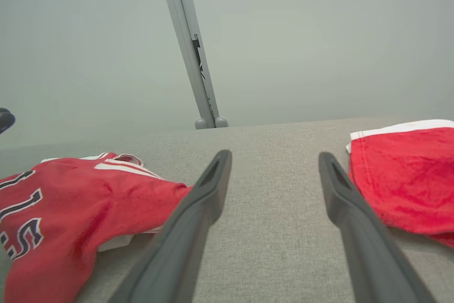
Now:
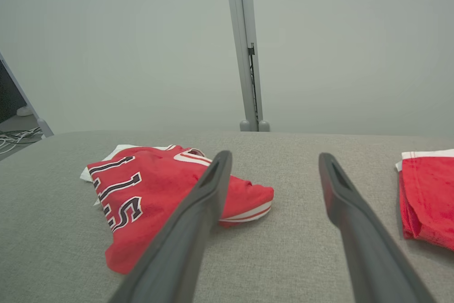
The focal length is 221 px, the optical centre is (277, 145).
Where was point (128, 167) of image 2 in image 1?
[27, 184]
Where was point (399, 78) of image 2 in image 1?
[350, 61]
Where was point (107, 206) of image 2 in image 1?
[3, 233]
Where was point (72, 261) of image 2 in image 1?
out of view
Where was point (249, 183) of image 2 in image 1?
[182, 186]
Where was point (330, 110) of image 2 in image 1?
[287, 99]
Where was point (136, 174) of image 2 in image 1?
[37, 191]
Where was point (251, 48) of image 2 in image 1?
[195, 40]
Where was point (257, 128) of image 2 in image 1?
[214, 126]
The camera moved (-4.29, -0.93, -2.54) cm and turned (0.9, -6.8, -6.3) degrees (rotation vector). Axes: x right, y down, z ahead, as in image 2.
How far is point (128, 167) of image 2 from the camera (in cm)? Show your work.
In image 1: (27, 184)
Lens distortion: too large to triangulate
Estimated depth ≈ 24.3 cm
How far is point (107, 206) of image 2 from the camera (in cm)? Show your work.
In image 1: (3, 233)
Lens distortion: too large to triangulate
Estimated depth ≈ 22.5 cm
